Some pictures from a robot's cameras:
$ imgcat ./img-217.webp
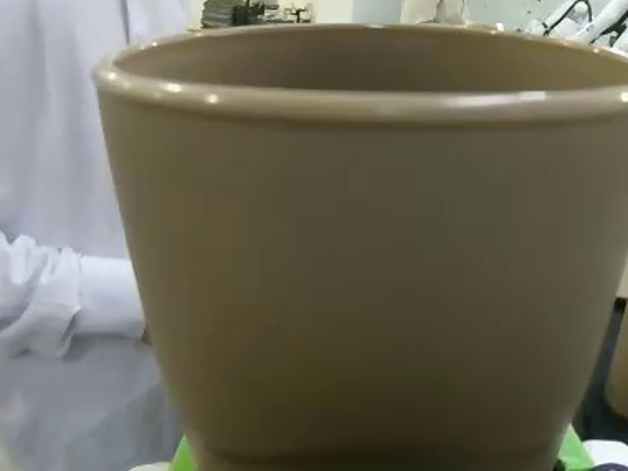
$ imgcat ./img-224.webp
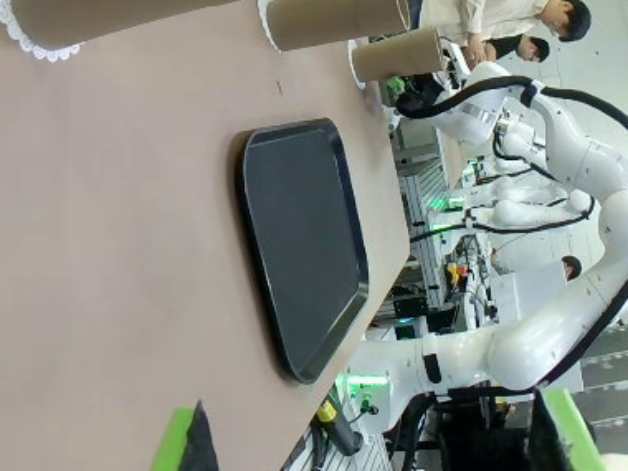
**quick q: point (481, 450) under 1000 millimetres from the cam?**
No

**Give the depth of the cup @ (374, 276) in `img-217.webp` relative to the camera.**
Measured from the camera, the cup @ (374, 276) in `img-217.webp` is 59 millimetres away.

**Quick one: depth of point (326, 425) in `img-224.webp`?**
Looking through the camera, point (326, 425) in `img-224.webp` is about 1011 millimetres away.

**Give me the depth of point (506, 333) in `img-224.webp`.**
The camera sees point (506, 333) in `img-224.webp` at a depth of 1021 millimetres.

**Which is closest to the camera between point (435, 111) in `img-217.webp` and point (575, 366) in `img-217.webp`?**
Of point (435, 111) in `img-217.webp` and point (575, 366) in `img-217.webp`, the camera is closer to point (435, 111) in `img-217.webp`.

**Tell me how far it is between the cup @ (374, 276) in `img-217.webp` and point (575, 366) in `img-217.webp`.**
From the cup @ (374, 276) in `img-217.webp` to point (575, 366) in `img-217.webp` it is 36 millimetres.

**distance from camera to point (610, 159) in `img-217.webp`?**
From the lens, point (610, 159) in `img-217.webp` is about 57 millimetres away.

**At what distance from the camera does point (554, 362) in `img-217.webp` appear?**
Looking through the camera, point (554, 362) in `img-217.webp` is about 71 millimetres away.

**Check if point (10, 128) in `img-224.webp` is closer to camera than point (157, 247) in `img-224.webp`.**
Yes

